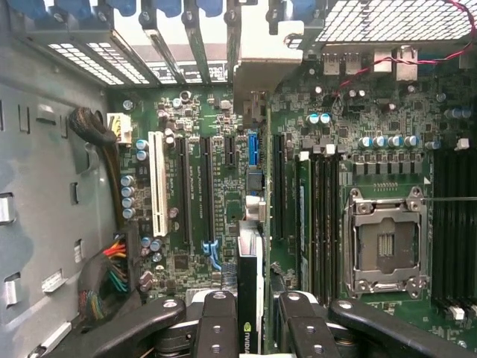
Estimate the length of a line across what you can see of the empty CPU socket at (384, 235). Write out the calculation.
Real size: about 8.4 cm
Edge pixels: (384, 198), (386, 292)
Size in the image = sqrt((386 - 384)^2 + (292 - 198)^2) = 94 px
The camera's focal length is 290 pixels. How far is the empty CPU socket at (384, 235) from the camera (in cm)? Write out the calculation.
Distance = focal length * real size / size in the image = 290 * 8.4 / 94 = 25.9 cm
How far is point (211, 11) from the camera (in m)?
0.134
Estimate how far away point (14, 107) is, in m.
0.140
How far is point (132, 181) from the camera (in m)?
0.248
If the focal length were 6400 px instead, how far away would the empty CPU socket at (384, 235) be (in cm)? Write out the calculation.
Distance = focal length * real size / size in the image = 6400 * 8.4 / 94 = 571.9 cm
